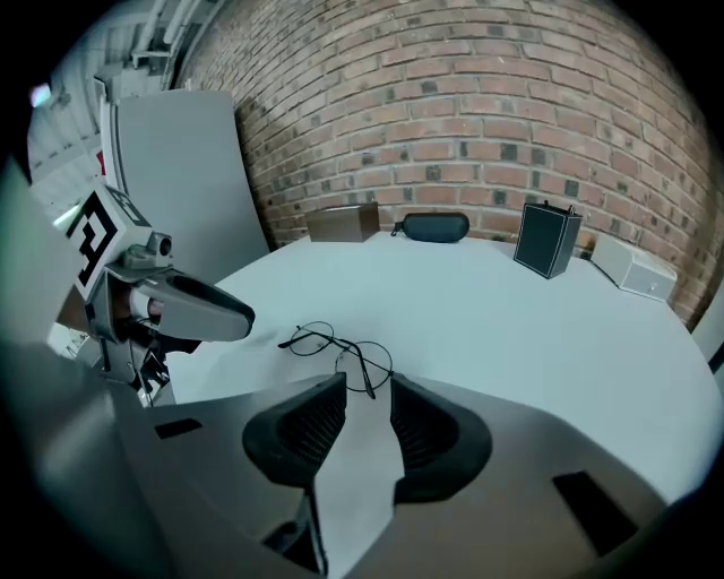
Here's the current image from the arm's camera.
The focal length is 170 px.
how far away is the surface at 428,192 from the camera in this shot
16.5 in
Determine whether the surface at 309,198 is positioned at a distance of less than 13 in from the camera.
no
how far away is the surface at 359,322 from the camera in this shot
8.4 in
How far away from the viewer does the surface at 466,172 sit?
13.6 in
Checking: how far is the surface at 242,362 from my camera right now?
7.0 in
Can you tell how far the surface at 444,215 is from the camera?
14.3 in
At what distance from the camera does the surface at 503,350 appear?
5.7 in
